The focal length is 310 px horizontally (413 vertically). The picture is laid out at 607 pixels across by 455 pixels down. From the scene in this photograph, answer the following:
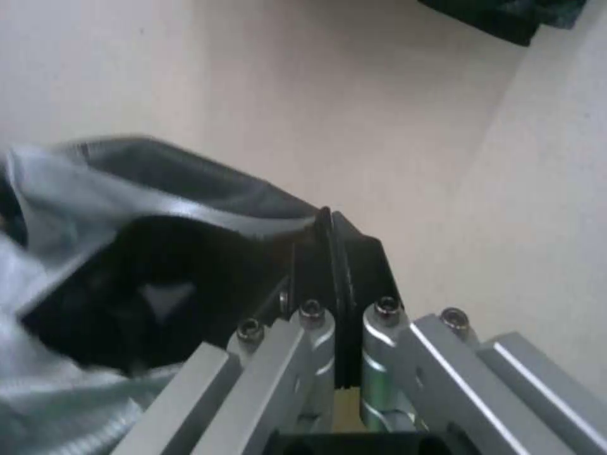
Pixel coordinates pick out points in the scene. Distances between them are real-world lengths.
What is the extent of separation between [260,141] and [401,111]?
0.552ft

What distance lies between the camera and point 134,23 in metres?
0.36

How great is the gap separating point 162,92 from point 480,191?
0.39m

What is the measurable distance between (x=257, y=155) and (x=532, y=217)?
312 mm

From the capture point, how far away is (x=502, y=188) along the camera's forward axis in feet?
1.02

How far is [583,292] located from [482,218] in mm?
128

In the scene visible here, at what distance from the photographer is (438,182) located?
0.33m

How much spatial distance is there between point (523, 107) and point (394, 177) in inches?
4.93

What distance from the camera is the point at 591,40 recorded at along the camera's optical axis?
0.777 feet

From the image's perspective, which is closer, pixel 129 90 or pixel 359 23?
pixel 359 23

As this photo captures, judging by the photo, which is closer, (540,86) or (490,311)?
(540,86)

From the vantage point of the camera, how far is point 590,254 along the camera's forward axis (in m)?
0.31

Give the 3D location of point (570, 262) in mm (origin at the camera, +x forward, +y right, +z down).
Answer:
(323, 283, 27)

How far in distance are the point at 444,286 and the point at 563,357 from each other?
0.533 feet

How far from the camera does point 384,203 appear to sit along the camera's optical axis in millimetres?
363

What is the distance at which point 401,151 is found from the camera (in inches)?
12.93

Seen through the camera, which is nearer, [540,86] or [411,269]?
[540,86]

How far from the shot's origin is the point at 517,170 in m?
0.30

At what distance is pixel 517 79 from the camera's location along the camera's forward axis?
0.868 ft

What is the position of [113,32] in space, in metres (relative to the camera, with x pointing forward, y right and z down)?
(0.376, -0.236, -0.182)

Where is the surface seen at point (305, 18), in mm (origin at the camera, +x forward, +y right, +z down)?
(299, 2, -155)
